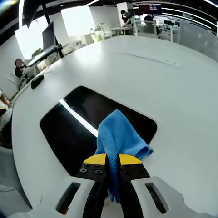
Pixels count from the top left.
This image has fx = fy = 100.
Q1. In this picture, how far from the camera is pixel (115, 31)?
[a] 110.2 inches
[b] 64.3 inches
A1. a

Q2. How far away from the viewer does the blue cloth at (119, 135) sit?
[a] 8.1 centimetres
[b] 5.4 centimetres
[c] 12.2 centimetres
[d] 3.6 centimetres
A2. c

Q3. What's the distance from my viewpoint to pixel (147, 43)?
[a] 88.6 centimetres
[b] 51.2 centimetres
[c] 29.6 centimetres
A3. b

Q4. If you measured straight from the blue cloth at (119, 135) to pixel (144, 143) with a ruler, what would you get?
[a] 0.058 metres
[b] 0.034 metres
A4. b

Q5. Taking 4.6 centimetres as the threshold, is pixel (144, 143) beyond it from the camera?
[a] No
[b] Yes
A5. b

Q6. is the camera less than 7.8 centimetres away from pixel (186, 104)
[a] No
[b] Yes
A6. a

